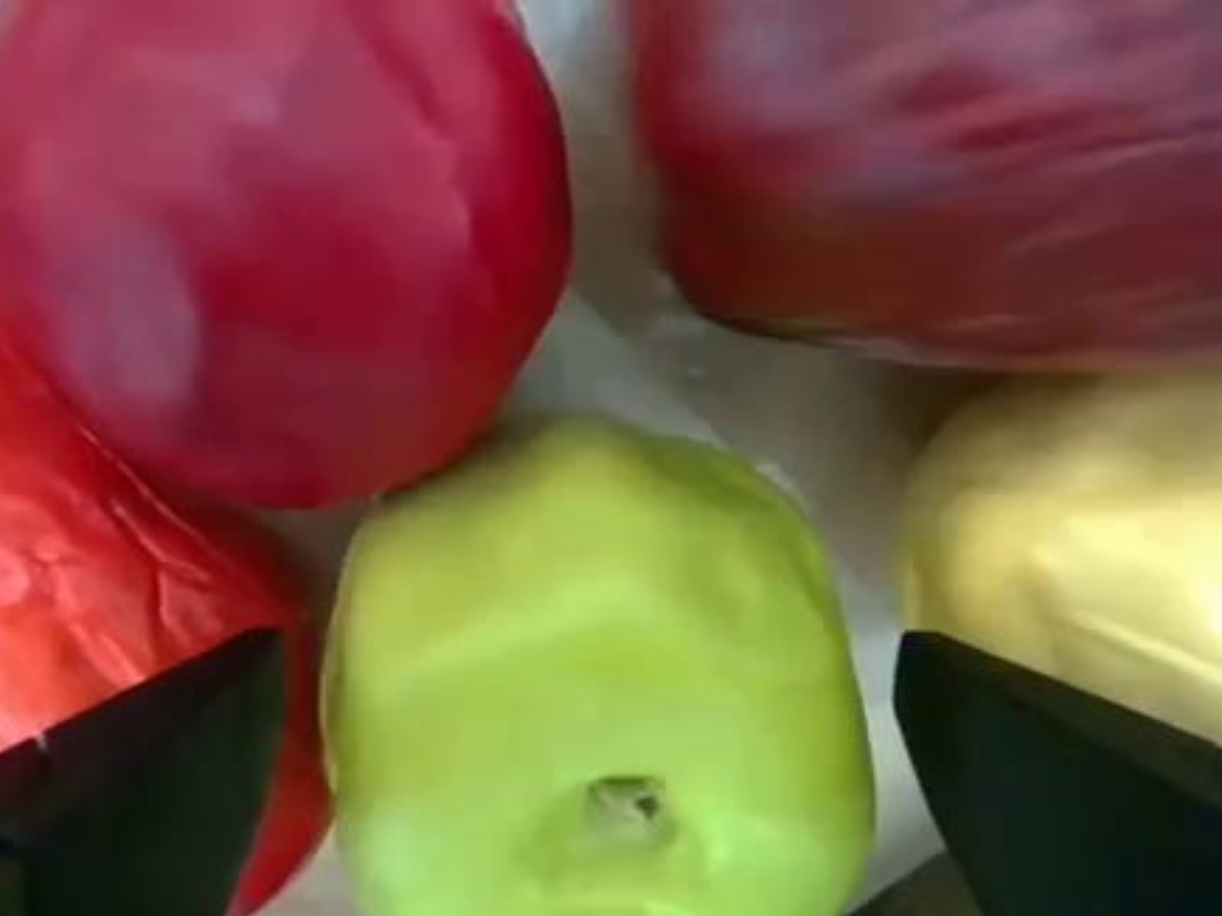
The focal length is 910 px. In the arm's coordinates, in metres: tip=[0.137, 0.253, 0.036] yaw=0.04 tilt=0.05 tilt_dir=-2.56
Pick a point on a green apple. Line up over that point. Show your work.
Green apple: at (599, 757)
Spot straight below the gripper: (599, 664)
Gap right in the picture: about -0.001 m
Gap up in the picture: about -0.001 m
Picture right, in the arm's axes = (cos(yaw), sin(yaw)) = (cos(0.04), sin(0.04)) = (0.999, 0.040)
Picture up, in the arm's axes = (-sin(yaw), cos(yaw)) = (-0.040, 0.999)
Move = gap right * picture right + gap up * picture up = -0.001 * (0.999, 0.040) + (-0.001) * (-0.040, 0.999) = (-0.001, -0.001) m
New position = tip + move = (0.137, 0.253) + (-0.001, -0.001) = (0.136, 0.252) m
Distance to move = sqrt((-0.001)^2 + (-0.001)^2) = 0.001 m
Lined up before moving (within 0.02 m)? 0.001 < 0.02, so yes
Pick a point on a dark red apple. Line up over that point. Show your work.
Dark red apple: at (268, 206)
Spot straight below the gripper: (599, 664)
Gap right in the picture: about -0.033 m
Gap up in the picture: about 0.053 m
Picture right, in the arm's axes = (cos(yaw), sin(yaw)) = (cos(0.04), sin(0.04)) = (0.999, 0.040)
Picture up, in the arm's axes = (-sin(yaw), cos(yaw)) = (-0.040, 0.999)
Move = gap right * picture right + gap up * picture up = -0.033 * (0.999, 0.040) + 0.053 * (-0.040, 0.999) = (-0.035, 0.052) m
New position = tip + move = (0.137, 0.253) + (-0.035, 0.052) = (0.102, 0.305) m
Distance to move = sqrt((-0.035)^2 + 0.052^2) = 0.063 m
Lined up before moving (within 0.02 m)? 0.063 >= 0.02, so no
